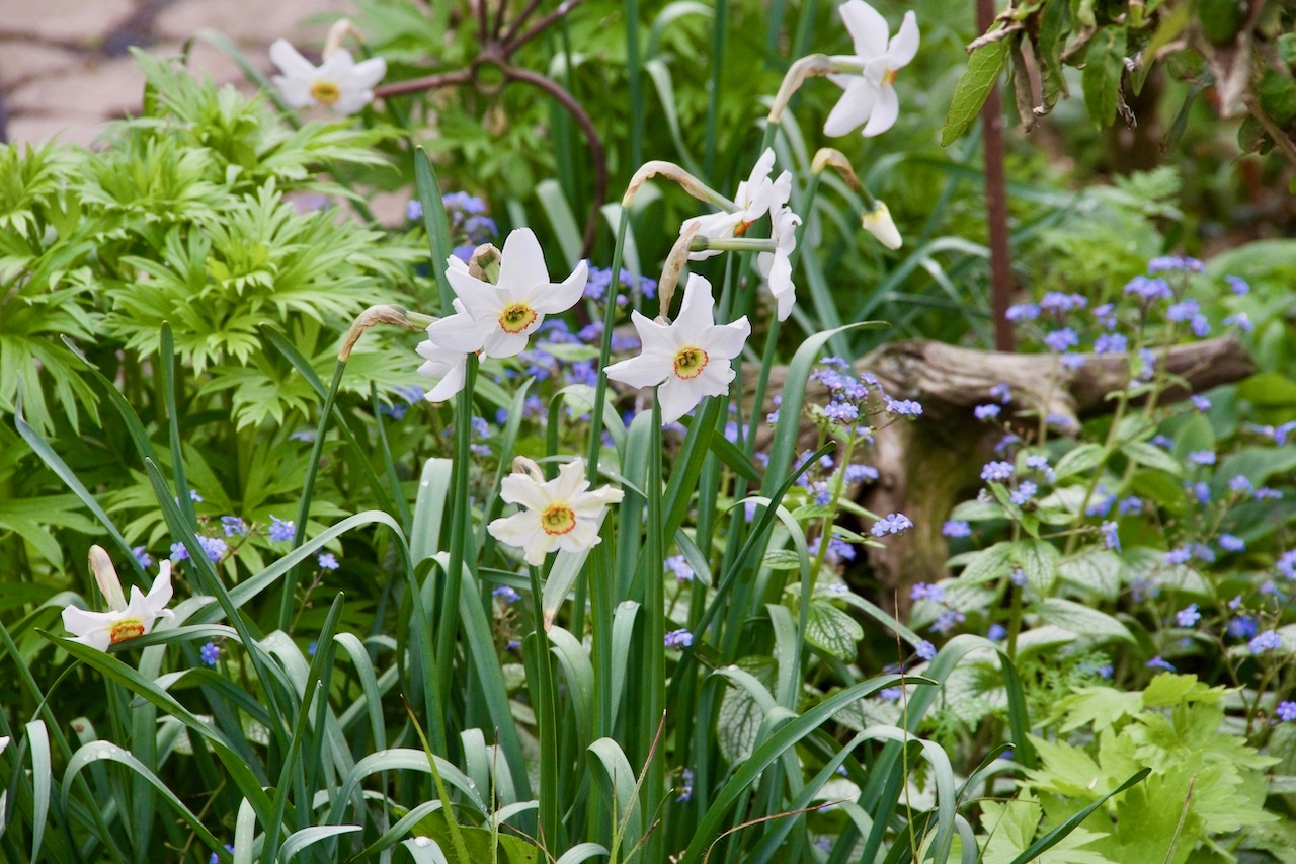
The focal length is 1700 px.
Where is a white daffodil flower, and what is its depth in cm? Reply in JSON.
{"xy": [505, 301], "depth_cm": 63.1}
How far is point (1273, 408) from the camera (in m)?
1.32
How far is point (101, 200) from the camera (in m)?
0.87
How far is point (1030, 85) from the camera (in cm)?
66.3
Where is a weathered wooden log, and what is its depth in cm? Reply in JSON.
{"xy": [970, 443], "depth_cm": 113.7}
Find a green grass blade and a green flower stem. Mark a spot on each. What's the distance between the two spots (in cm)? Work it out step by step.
Green grass blade: at (149, 776), depth ≈ 70.4 cm
Green flower stem: at (455, 531), depth ≈ 70.6 cm
Offset in the image plane ≈ 16.2 cm
Depth offset = 70.6 − 70.4 = 0.2 cm
Straight-line distance = √(offset in the image plane² + depth offset²) = √(16.2² + 0.2²) = 16.2 cm
